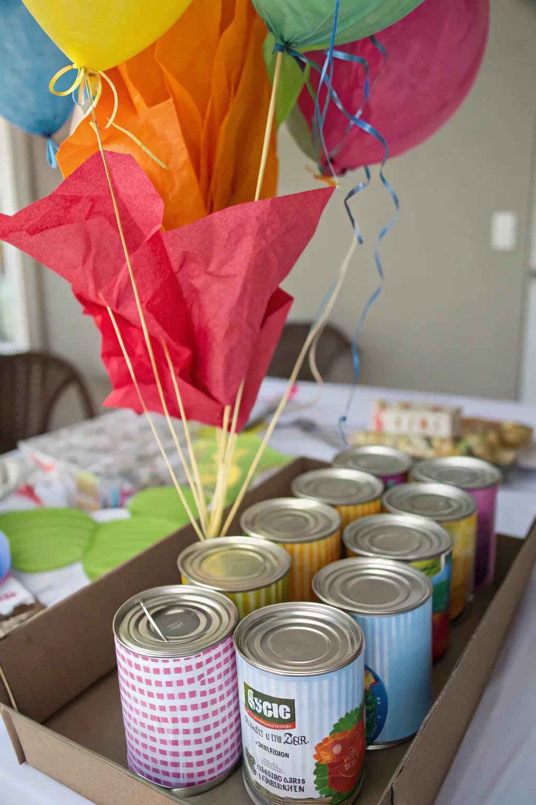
1. Width of the canned good @ (179, 686) please. Give it in centimetres.
Roughly 7.0 centimeters.
2. If you measured the wooden skewer stick @ (136, 291) with a tape, what would you get along its longest side? Give it in centimetres.
My estimate is 28.0 centimeters.
3. Sanity check: how long is the canned good @ (179, 686) really? Give it in centimetres.
Around 12.6 centimeters long.
4. I'm curious how long the blue striped wrapped can @ (387, 640) is. Give it in centimetres.
About 11.5 centimeters, I think.
5. Tell me the actual length of the can lid @ (298, 638). Give it in centimetres.
7.8 centimeters end to end.
